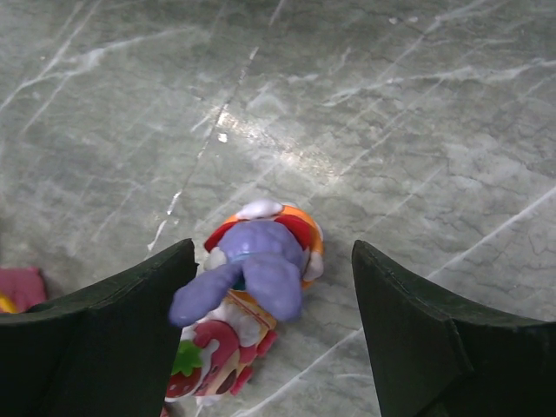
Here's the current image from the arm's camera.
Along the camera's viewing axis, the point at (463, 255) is 0.177 m out.
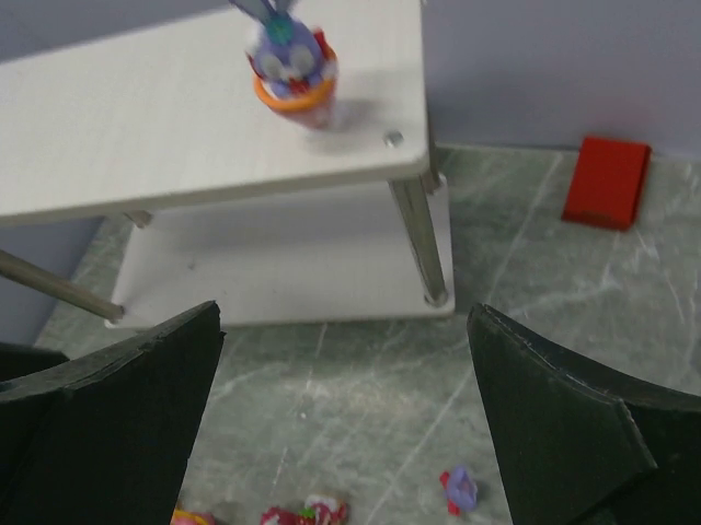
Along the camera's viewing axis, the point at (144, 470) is 0.097 m out.
